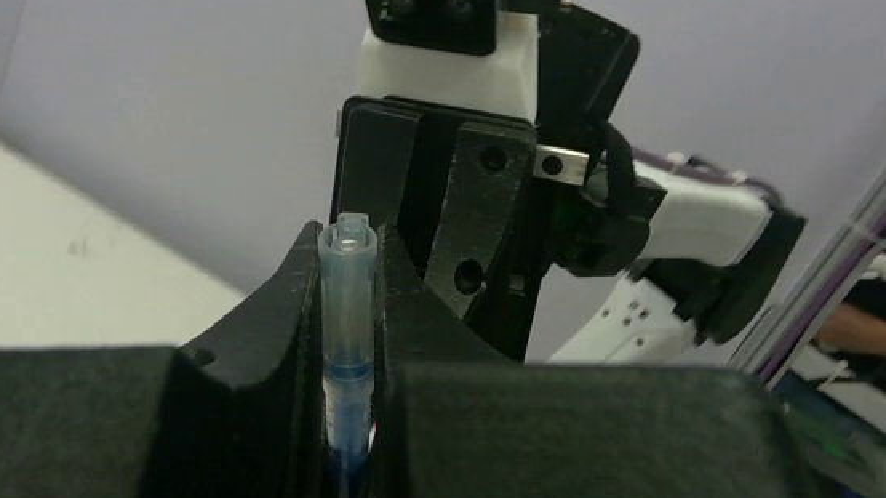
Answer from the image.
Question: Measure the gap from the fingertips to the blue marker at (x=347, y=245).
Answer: About 3.2 cm straight-line.

